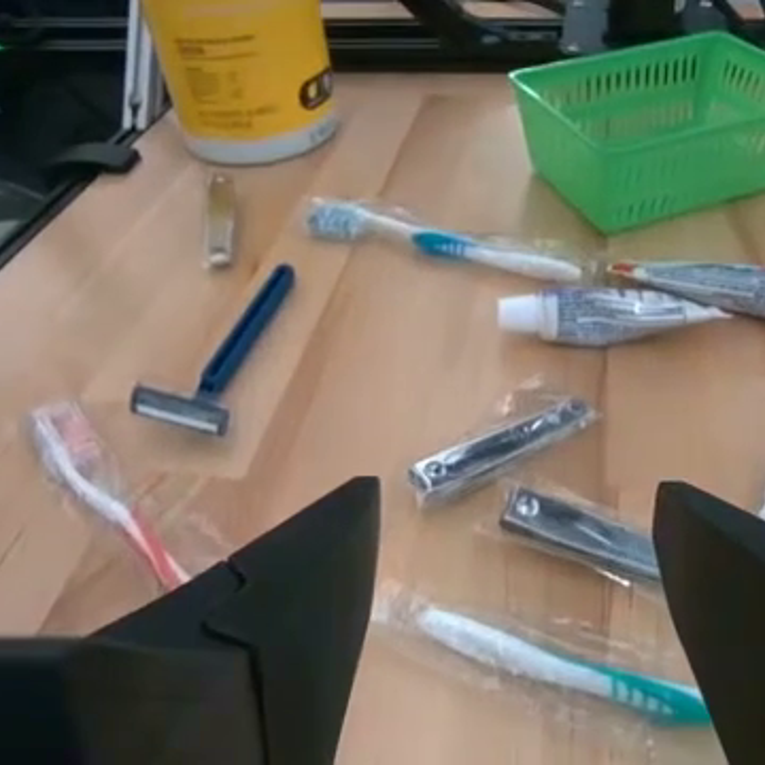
To tow the blue-handled razor near (241, 341) toward the nearer side edge of the picture, do you pull it right? Return JSON. -> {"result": "no"}
If you average the pixel positions of the teal toothbrush near (542, 661) and the blue-handled razor near (241, 341), is the result to the left or right of the teal toothbrush near (542, 661)? Return JSON. -> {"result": "left"}
From the camera's angle, does the teal toothbrush near (542, 661) head right if it's pushed at the wrapped red toothbrush near (107, 494)? Return JSON. -> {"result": "no"}
If both were identical tools, which would look smaller to this wrist camera, the blue-handled razor near (241, 341) or the teal toothbrush near (542, 661)? Return JSON. -> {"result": "the blue-handled razor"}
If the image were cropped to keep only x < width / 2, would the wrapped red toothbrush near (107, 494) be cut out? Return JSON. -> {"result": "no"}
Cropping in from just one edge, from which edge, bottom or top, would the blue-handled razor near (241, 341) survive longer than the wrapped red toothbrush near (107, 494)? Return JSON. -> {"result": "bottom"}
